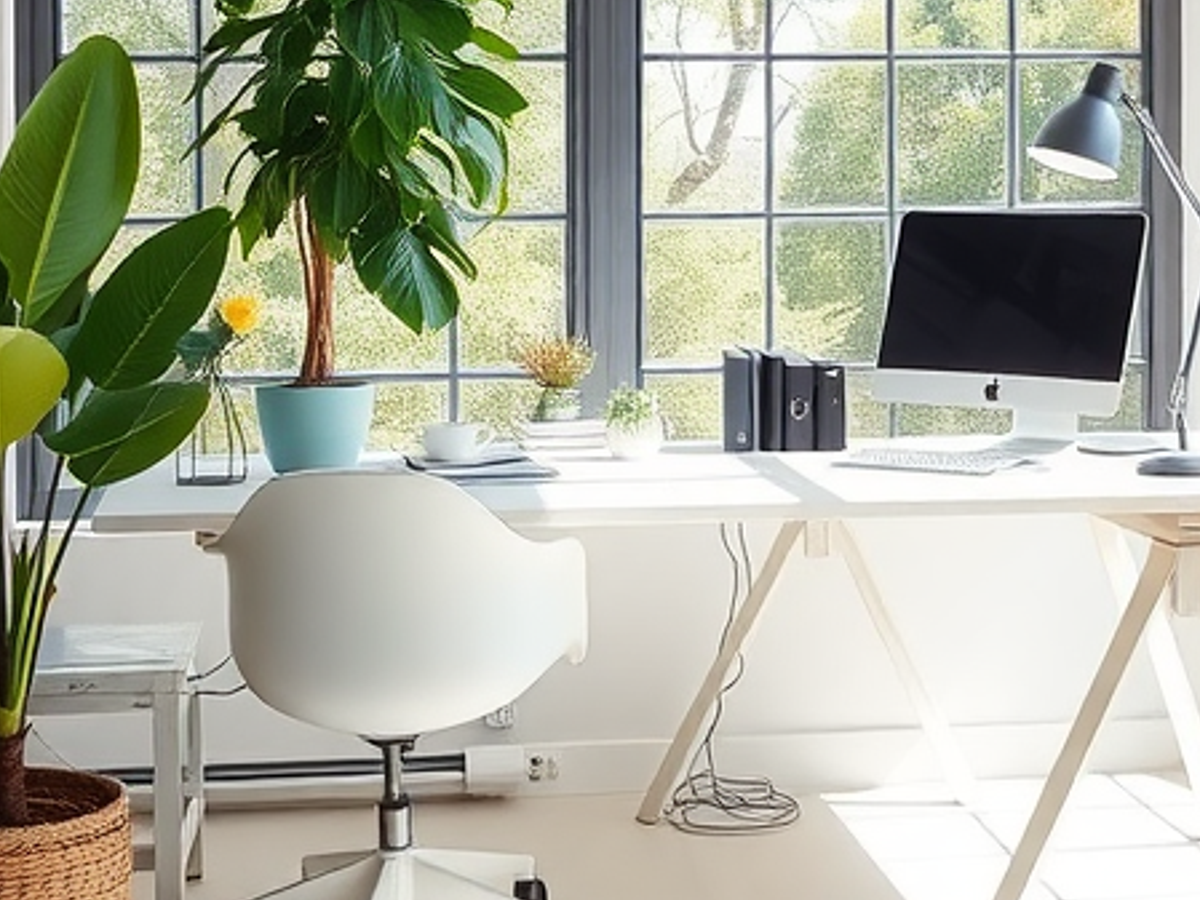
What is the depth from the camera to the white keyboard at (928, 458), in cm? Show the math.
Edge pixels: (838, 462), (1044, 457)
True span parallel to the image plane ≈ 35.5 cm
Span in the image = sqrt((1044 - 838)^2 + (462 - 457)^2) = 206 px
Focal length ≈ 2280 px
Depth = focal length * true span / span in the image = 2280 * 35.5 / 206 = 392.9 cm
